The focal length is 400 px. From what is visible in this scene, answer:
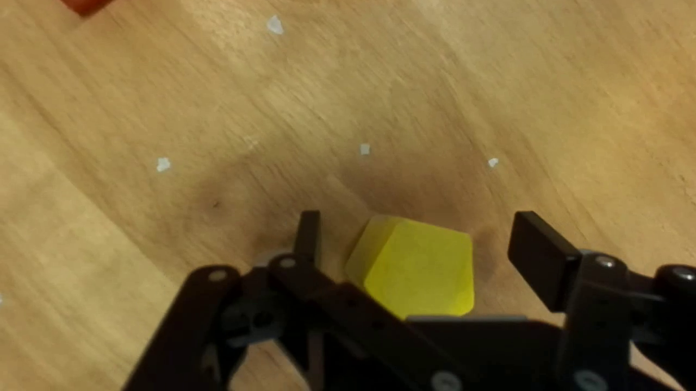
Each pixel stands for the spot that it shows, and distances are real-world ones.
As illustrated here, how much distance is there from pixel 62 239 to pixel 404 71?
0.179m

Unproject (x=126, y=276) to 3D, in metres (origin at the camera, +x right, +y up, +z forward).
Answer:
(-0.102, -0.036, 0.181)

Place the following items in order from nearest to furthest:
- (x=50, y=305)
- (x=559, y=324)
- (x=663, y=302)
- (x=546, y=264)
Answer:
(x=663, y=302)
(x=546, y=264)
(x=50, y=305)
(x=559, y=324)

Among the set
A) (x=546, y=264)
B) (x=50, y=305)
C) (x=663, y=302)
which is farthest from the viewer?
(x=50, y=305)

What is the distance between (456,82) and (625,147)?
101 mm

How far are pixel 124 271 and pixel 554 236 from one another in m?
0.180

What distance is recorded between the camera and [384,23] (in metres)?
0.202

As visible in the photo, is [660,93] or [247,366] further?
[660,93]

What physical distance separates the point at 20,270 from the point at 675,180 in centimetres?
33.1

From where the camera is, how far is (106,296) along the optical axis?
7.07 inches

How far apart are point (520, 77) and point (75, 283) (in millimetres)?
238

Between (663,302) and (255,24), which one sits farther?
(255,24)

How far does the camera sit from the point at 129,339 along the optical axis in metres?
0.180

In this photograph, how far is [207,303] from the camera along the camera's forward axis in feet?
0.317

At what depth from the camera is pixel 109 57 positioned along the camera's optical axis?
183 mm

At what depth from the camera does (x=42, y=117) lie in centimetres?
17.9

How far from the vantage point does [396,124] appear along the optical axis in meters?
0.202

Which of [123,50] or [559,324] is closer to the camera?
[123,50]

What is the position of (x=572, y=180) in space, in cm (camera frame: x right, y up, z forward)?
(11.9, 0.9, 21.4)

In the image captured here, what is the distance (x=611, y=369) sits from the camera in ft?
0.239

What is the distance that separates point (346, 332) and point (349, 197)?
11.7 cm

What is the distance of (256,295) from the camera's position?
0.362ft

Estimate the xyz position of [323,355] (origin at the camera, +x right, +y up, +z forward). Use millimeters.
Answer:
(-7, -40, 101)
